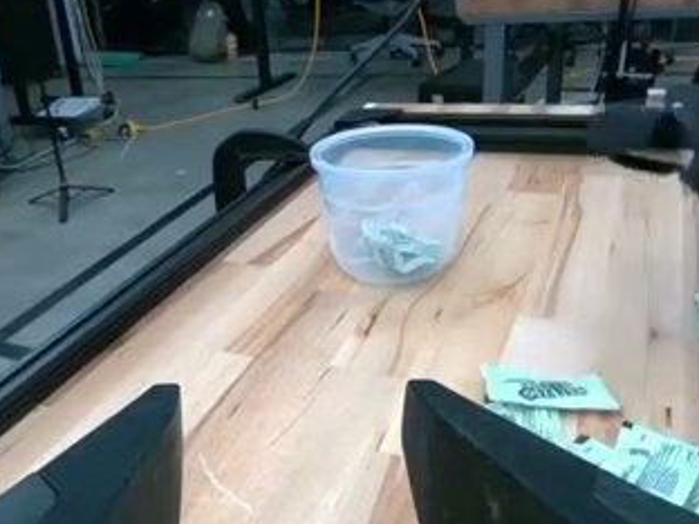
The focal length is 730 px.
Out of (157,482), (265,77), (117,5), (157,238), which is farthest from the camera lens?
(117,5)

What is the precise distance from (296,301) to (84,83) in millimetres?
4375

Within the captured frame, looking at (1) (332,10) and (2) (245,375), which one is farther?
(1) (332,10)

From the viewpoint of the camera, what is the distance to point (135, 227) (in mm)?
2766

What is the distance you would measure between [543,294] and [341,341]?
13.5 centimetres

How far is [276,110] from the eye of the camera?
399.1 centimetres

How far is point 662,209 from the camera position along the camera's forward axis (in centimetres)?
59.1

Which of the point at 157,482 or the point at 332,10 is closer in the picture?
the point at 157,482

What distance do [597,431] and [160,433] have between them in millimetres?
308

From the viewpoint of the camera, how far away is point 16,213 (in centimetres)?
297.9

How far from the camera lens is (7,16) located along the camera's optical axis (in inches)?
151.92

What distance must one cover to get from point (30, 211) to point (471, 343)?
2.968 metres

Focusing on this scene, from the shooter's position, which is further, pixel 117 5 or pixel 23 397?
pixel 117 5

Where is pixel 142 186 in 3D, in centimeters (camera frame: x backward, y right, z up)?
(-320.9, -94.3, 34.2)

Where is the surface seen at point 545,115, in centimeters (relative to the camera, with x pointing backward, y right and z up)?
(-78.0, 19.4, 14.8)

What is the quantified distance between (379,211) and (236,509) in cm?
21.9

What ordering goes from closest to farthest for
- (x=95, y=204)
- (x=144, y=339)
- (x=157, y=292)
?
(x=144, y=339), (x=157, y=292), (x=95, y=204)

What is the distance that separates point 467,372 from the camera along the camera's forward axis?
0.400 meters

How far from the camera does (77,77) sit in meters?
4.172

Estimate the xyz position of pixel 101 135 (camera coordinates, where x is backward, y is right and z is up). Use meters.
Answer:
(-3.989, -1.408, 0.722)

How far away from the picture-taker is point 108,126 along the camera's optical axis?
13.585ft

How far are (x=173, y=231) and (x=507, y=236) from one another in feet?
7.466

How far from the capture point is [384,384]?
0.392 meters
